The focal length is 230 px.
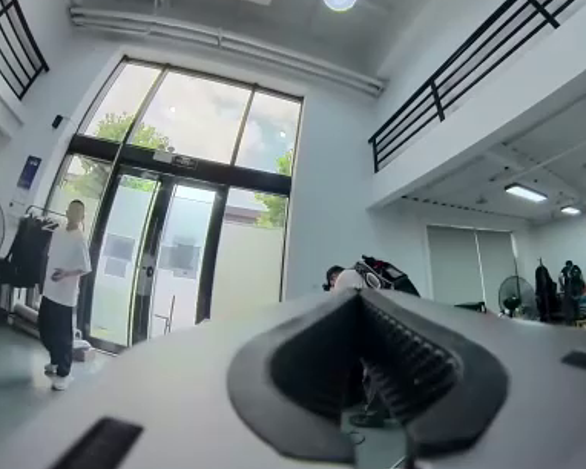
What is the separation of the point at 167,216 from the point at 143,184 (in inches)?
23.95

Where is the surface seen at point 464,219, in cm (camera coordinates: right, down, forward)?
(340.2, -13.8, 386.9)

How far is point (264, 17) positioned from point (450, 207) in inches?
206.88

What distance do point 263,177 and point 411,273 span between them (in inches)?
107.53

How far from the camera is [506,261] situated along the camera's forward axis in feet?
13.29

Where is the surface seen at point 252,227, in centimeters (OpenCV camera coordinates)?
(-56.8, -8.9, 333.3)

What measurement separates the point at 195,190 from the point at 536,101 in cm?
391.3

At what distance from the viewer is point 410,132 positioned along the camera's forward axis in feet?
8.80

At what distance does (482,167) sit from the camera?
7.234 ft

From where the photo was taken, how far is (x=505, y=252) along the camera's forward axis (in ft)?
13.43

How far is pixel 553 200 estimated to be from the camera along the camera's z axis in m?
2.80

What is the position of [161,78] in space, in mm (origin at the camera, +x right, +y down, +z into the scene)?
(-2417, -2465, 3296)

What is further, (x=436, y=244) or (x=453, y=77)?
(x=436, y=244)

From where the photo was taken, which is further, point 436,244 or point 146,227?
point 436,244

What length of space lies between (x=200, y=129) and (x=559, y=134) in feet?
15.89

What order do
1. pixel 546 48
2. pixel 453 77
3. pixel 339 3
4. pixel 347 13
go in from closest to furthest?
pixel 546 48
pixel 453 77
pixel 339 3
pixel 347 13

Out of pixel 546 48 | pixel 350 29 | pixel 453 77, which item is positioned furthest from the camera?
pixel 350 29

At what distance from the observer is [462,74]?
65.46 inches

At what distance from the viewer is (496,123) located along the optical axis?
1.24 metres

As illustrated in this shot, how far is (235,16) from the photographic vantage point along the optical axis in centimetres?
325.4

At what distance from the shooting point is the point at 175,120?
10.808 feet

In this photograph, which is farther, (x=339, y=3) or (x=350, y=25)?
(x=350, y=25)

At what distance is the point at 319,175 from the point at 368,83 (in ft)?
6.89
